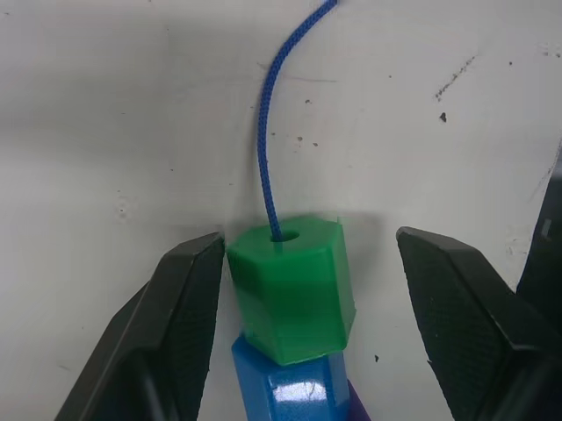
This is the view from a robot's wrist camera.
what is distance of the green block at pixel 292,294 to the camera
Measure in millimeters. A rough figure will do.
about 81mm
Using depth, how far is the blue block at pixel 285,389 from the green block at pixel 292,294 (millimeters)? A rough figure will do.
about 29mm
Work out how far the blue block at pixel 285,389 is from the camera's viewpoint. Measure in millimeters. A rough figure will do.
about 90mm
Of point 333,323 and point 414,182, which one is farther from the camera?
point 414,182
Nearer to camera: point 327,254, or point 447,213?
point 327,254
